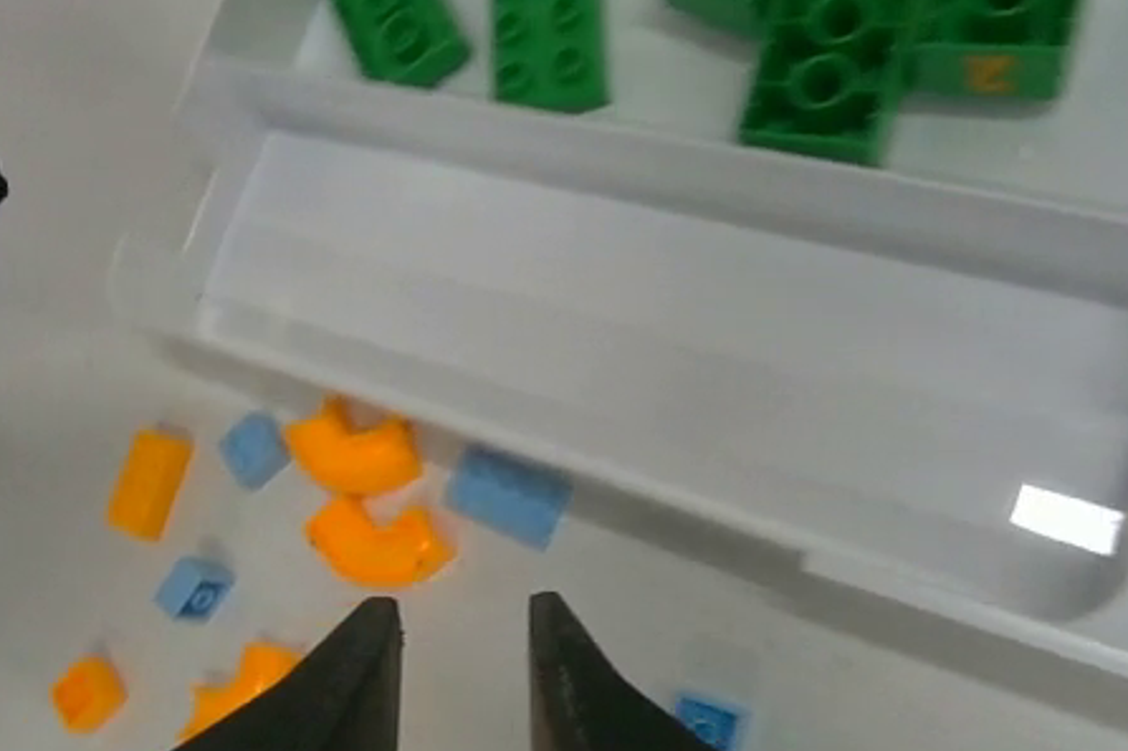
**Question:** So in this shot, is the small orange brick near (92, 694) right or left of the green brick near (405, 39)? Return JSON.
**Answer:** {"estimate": "left"}

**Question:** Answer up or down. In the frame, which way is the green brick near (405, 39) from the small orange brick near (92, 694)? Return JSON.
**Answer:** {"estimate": "up"}

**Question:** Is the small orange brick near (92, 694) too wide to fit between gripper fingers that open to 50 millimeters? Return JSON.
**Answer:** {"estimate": false}

